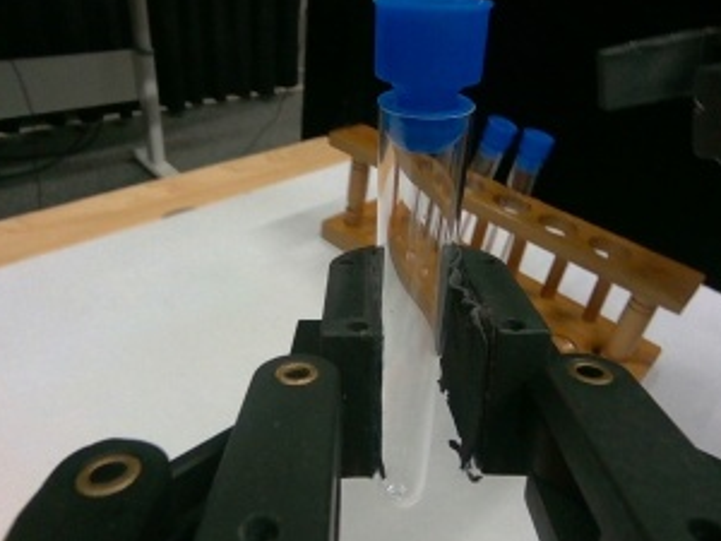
In this picture, how far from the camera is the blue cap at column 431, row 46? A rough figure will do. 6 cm
From the viewpoint of this shot, is the wooden rack at column 575, row 244 under 10 cm away? Answer yes or no. no
How far does the camera sit from pixel column 441, row 342? A rough figure will do. 9 cm
For pixel column 10, row 414 and pixel column 700, row 407, whose distance to the camera is larger? pixel column 700, row 407
Estimate the distance that separates the blue cap at column 431, row 46 and the wooden rack at column 575, row 244. A rough figure will do. 24 cm
In this picture, how far from the camera is pixel column 344, row 537? A rough figure will do. 22 cm
How far away does pixel column 32, row 159 sit from the point where this was shot? A rough figure will do. 177 cm
Work out how far pixel column 159, row 135 is from the camera's viewpoint. A rough figure will do. 172 cm
